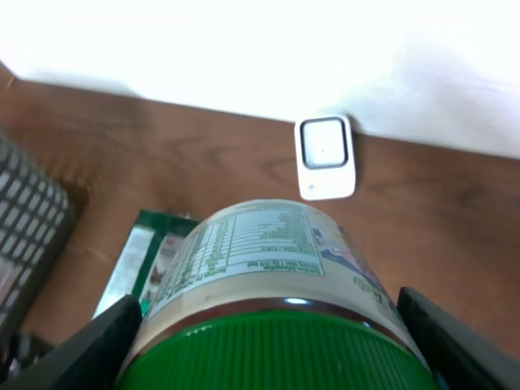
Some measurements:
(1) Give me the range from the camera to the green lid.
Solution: 2.4 in
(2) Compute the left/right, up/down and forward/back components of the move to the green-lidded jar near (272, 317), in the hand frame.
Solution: 0.1 in right / 0.9 in up / 0.9 in back
